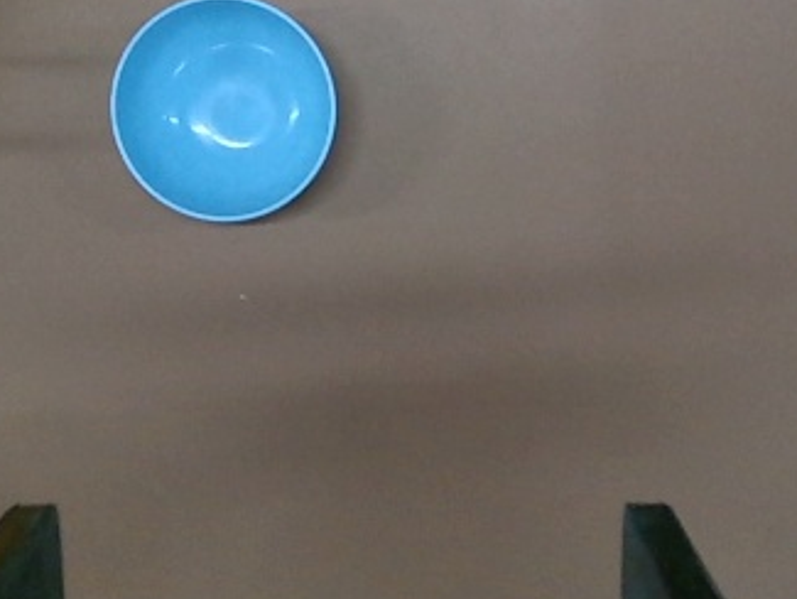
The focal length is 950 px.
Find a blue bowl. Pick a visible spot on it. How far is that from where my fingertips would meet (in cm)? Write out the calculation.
Where the fingertips would meet: at (345, 525), depth: about 16.4 cm
Blue bowl: at (226, 99), depth: about 60.3 cm
Ahead = object depth - fingertip depth = 60.3 - 16.4 = 43.9 cm
Right of the fingertips: about -10.3 cm
Down from the fingertips: about -10.4 cm
Total distance = sqrt(ahead^2 + right^2 + down^2) = sqrt(43.9^2 + (-10.3)^2 + (-10.4)^2) = 46.3 cm
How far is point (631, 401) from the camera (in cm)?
61.8
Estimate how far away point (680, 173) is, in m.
0.607
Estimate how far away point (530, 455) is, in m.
0.622
